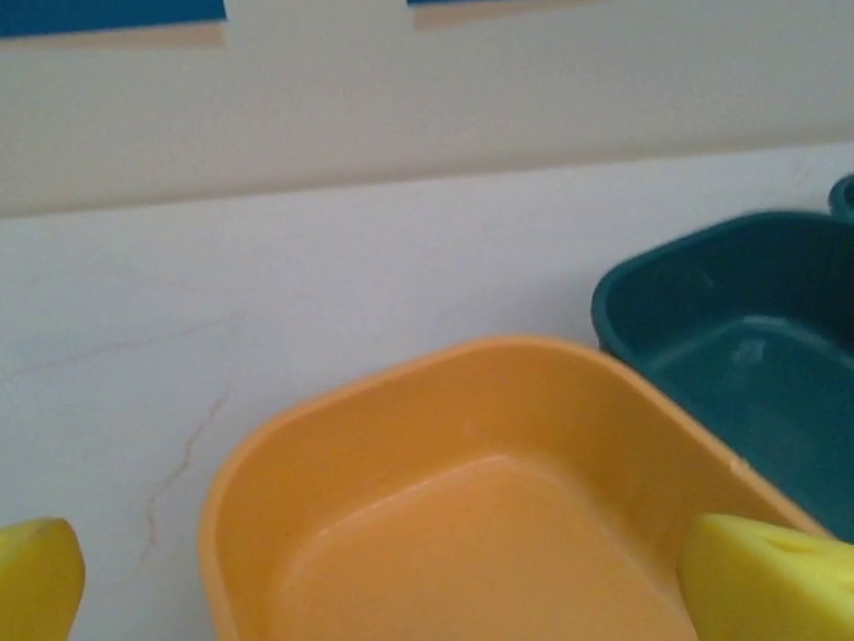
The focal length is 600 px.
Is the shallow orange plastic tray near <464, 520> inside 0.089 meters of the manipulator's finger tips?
No
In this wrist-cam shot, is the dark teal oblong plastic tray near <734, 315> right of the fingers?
Yes
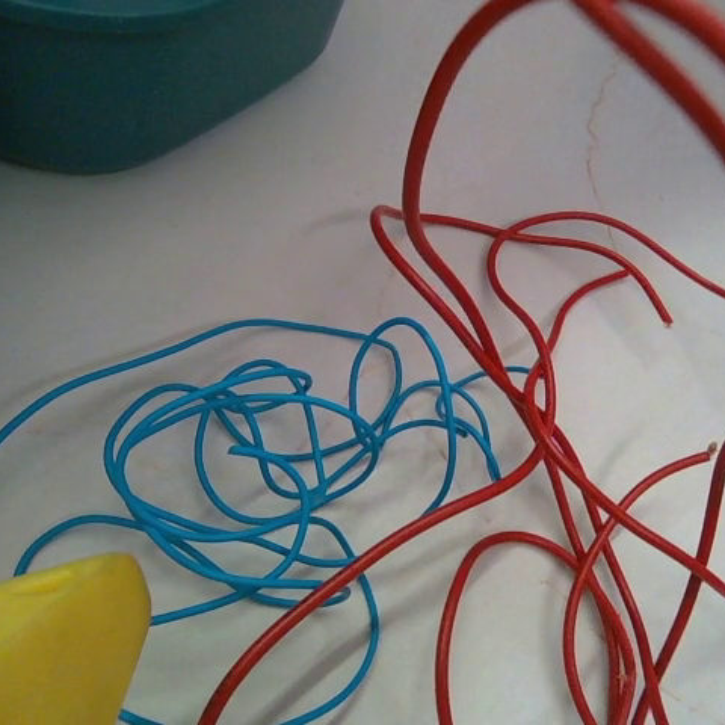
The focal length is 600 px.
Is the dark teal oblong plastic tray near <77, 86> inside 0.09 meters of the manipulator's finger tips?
No
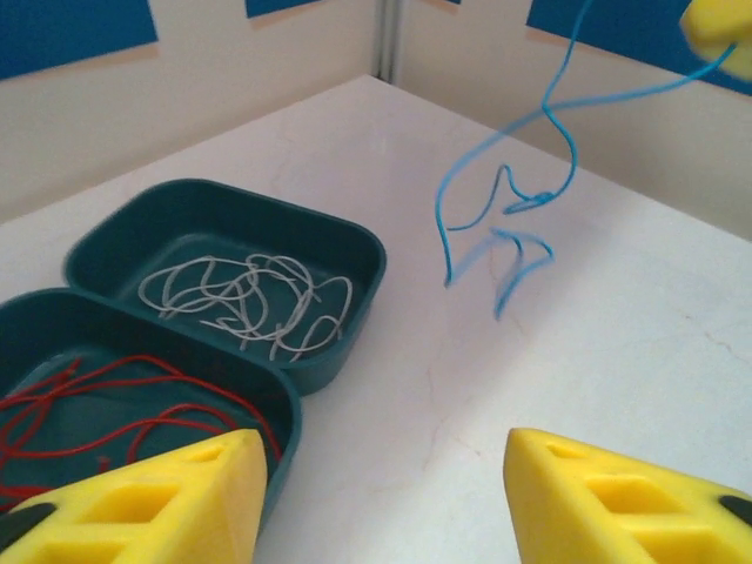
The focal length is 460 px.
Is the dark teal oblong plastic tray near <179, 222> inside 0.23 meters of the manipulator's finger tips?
No
